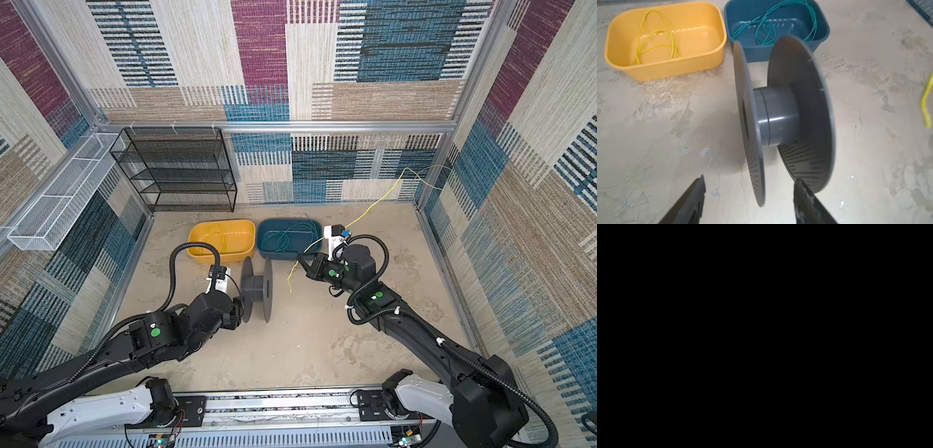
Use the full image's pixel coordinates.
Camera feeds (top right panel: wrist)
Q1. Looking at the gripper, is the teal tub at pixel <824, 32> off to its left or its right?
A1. Right for the teal tub at pixel <824, 32>.

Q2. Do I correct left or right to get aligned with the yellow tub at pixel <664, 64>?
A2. My answer: left.

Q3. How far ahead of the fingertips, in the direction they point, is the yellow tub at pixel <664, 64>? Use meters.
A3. 0.239 meters from the fingertips.

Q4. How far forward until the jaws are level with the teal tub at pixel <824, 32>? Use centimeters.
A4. The teal tub at pixel <824, 32> is 33.0 centimeters ahead.

